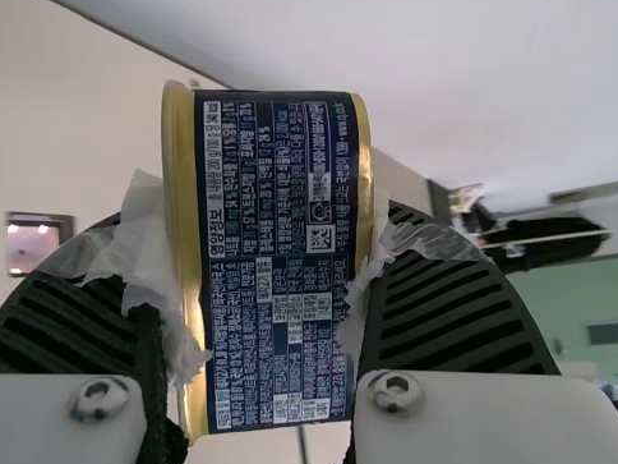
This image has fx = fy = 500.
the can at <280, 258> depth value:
11.2 cm.
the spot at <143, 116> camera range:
52.1 cm.
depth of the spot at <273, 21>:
58.4 cm.
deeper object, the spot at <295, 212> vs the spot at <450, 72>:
The spot at <450, 72>.
